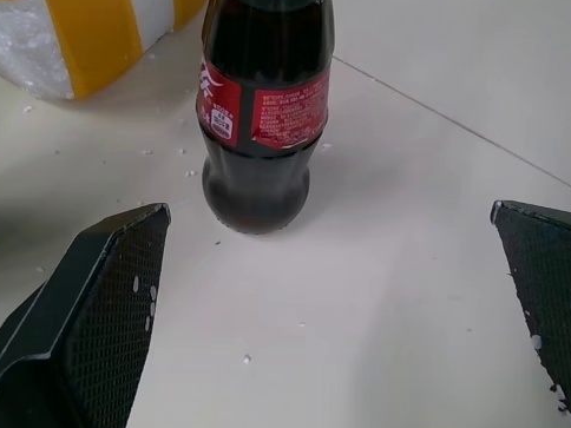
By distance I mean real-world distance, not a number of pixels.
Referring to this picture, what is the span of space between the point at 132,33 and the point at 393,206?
0.637ft

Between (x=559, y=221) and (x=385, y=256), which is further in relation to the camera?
(x=385, y=256)

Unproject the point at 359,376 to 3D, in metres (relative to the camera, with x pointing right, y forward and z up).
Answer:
(0.036, 0.237, -0.081)

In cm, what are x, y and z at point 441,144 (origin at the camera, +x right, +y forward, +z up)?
(10.5, 31.7, 4.7)

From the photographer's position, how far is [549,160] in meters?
0.323

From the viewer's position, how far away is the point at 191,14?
332mm

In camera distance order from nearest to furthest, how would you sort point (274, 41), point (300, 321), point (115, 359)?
point (115, 359), point (274, 41), point (300, 321)

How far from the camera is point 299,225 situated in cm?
27.4

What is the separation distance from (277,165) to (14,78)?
0.161 m

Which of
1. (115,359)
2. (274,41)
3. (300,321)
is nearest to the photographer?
(115,359)

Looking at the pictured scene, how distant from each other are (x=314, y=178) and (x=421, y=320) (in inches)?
4.01

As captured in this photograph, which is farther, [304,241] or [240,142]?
[304,241]

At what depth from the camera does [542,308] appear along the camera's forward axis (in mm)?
86

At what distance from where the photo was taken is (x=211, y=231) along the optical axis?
0.264 m

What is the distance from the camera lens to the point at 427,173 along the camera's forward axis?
0.303 metres

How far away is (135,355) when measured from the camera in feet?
0.254

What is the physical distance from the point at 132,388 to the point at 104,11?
0.235 meters

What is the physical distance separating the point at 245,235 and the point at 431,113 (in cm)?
16.3

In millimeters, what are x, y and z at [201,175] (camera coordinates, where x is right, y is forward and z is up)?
(-51, 278, 24)

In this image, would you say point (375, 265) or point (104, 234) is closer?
point (104, 234)

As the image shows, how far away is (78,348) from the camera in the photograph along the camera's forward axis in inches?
2.37

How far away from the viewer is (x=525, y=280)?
91 millimetres

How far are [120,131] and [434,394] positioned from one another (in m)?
0.233
